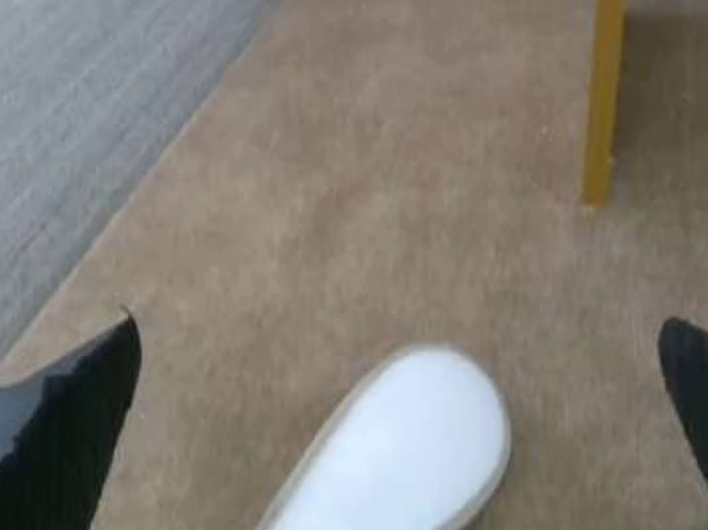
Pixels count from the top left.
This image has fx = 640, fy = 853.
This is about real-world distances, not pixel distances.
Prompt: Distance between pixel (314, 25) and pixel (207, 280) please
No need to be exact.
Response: approximately 51 cm

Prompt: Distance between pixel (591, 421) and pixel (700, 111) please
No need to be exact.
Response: approximately 39 cm

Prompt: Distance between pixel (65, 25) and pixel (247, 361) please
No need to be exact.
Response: approximately 96 cm

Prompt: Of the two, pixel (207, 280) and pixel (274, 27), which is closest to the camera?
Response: pixel (207, 280)

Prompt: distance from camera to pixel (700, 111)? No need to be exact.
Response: approximately 72 cm

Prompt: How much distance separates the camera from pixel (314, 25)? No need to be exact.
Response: approximately 107 cm

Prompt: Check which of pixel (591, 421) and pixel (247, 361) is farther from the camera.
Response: pixel (247, 361)

